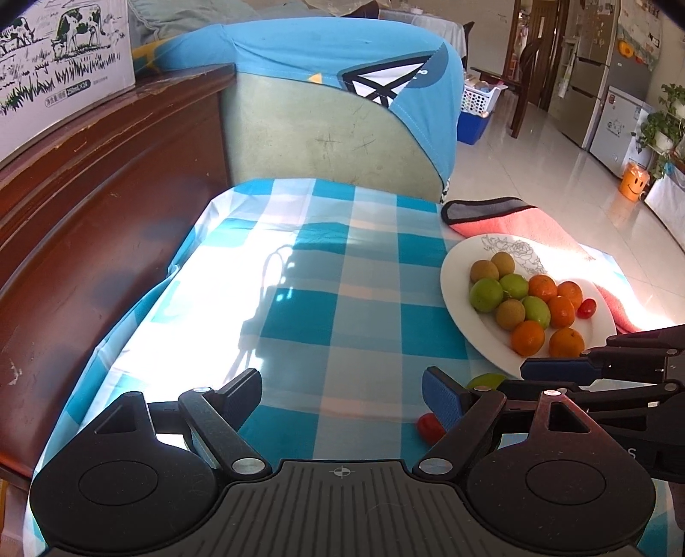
The loose tomato at 429,426 is at a depth of 7.5 inches.
The real-world distance between the point at 445,386 and the loose tomato at 429,426 is approximately 3.5 inches.
A straight line from the point at 227,253 to the point at 408,79 would be 11.5 inches long.
